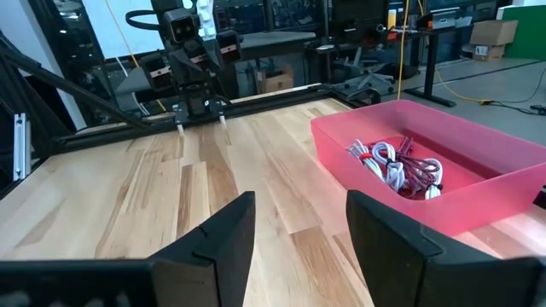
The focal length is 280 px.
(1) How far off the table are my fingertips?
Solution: 16.8 cm
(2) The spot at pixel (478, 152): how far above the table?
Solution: 3.2 cm
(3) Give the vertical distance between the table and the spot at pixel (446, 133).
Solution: 3.8 cm
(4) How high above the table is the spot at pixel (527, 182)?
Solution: 5.3 cm
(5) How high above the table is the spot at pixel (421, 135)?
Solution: 1.6 cm
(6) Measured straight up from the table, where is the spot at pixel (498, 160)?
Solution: 3.4 cm
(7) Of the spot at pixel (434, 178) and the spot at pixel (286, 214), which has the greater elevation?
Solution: the spot at pixel (434, 178)
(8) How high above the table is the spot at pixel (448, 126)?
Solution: 4.9 cm
